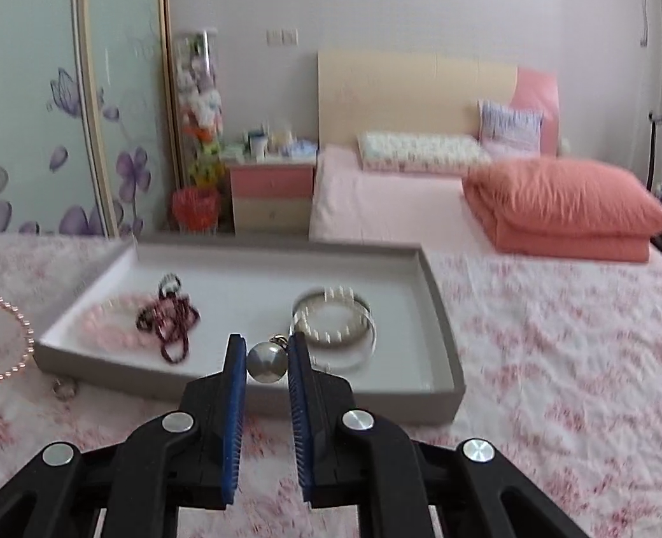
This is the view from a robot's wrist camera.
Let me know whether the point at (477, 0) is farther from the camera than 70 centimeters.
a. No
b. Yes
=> b
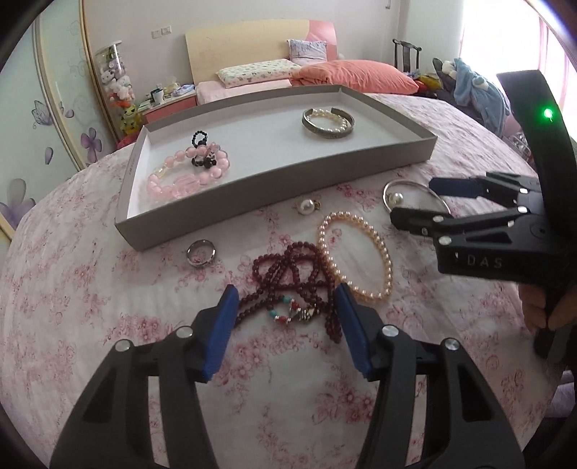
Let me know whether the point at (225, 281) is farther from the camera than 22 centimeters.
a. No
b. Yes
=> a
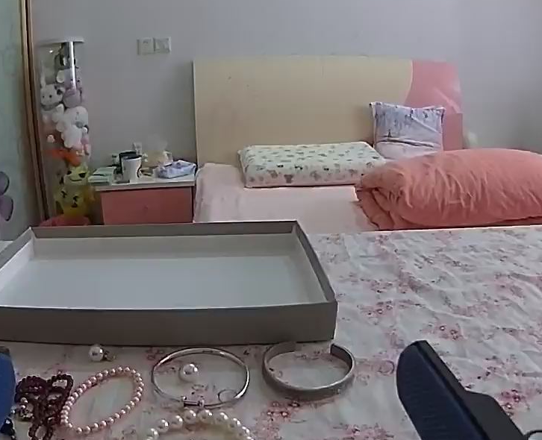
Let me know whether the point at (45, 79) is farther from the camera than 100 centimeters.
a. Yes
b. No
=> a
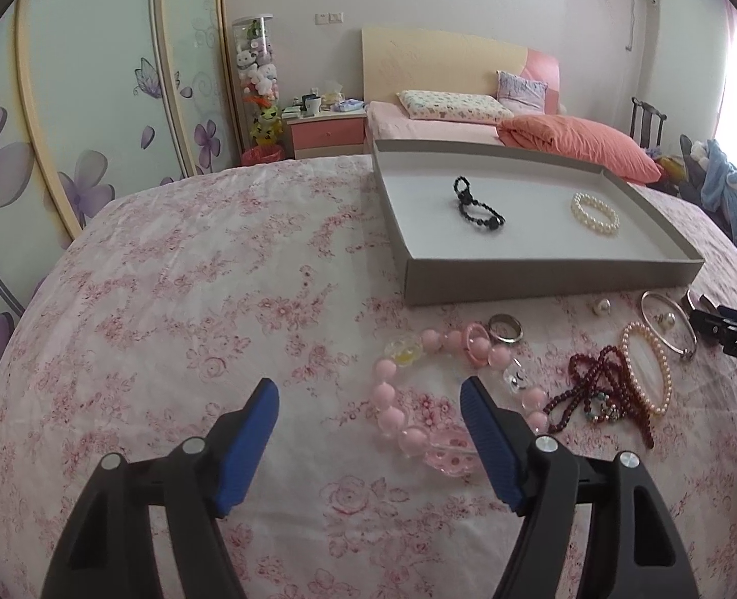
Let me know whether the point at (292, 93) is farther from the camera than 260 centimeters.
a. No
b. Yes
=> a
